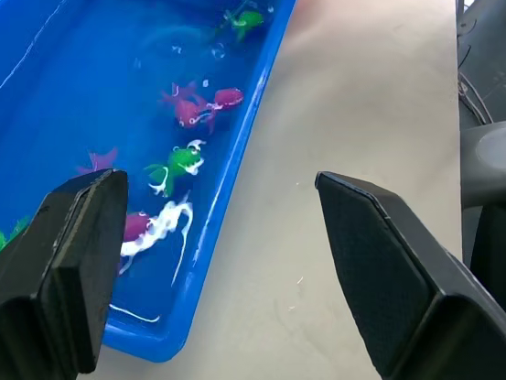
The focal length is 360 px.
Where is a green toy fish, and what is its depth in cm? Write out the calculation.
Position in the image: (185, 160)
Endpoints: (150, 187), (199, 153)
Span in the image = √((199 − 150)² + (187 − 153)²) = 60 px
Actual span ≈ 4.0 cm
Distance from the camera = focal length × actual span / span in the image = 360 × 4.0 / 60 = 24.0 cm
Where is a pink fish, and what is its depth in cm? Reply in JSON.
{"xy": [100, 160], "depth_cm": 24.1}
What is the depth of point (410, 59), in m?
0.34
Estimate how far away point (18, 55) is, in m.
0.24
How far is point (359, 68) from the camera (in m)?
0.33
